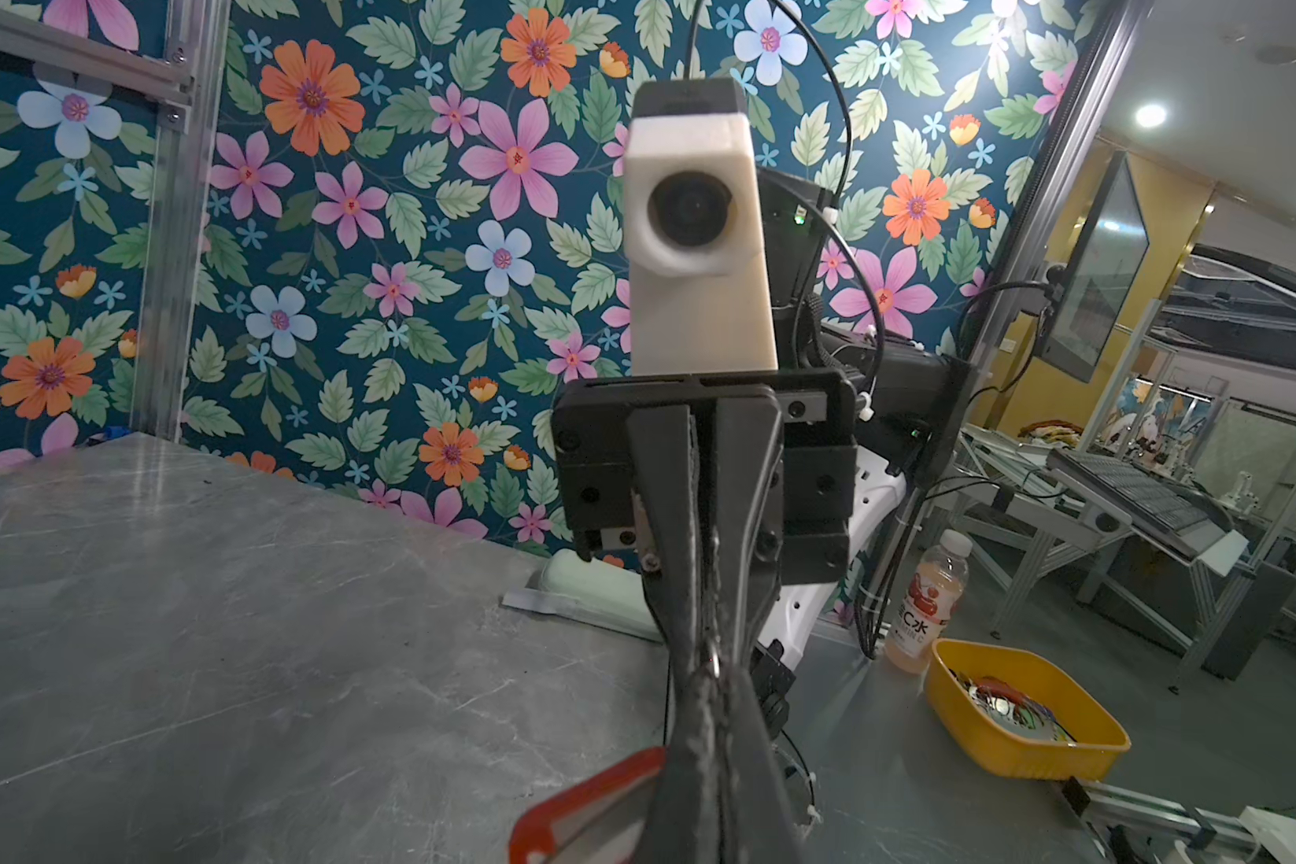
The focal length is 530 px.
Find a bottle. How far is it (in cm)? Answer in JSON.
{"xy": [928, 603], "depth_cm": 73.6}
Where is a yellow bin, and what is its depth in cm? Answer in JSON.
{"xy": [1017, 757], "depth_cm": 61.7}
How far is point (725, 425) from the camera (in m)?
0.159
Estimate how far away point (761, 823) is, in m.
0.062
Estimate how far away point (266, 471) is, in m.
0.738
